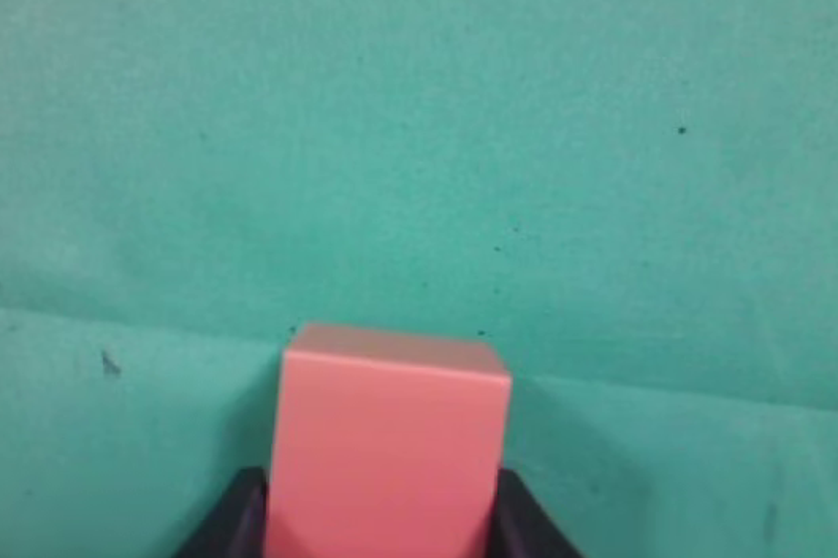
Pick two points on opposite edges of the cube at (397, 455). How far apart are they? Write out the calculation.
Real size: about 3.4 cm
Edge pixels: (274, 441), (498, 468)
Apparent size = sqrt((498 - 274)^2 + (468 - 441)^2) = 226 px
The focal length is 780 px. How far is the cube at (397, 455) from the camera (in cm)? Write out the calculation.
Depth = focal length * real size / apparent size = 780 * 3.4 / 226 = 11.7 cm
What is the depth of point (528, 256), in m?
0.143
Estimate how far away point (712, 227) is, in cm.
14.4
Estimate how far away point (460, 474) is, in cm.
11.6
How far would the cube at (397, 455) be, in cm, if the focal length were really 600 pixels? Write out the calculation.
Depth = focal length * real size / apparent size = 600 * 3.4 / 226 = 9.0 cm
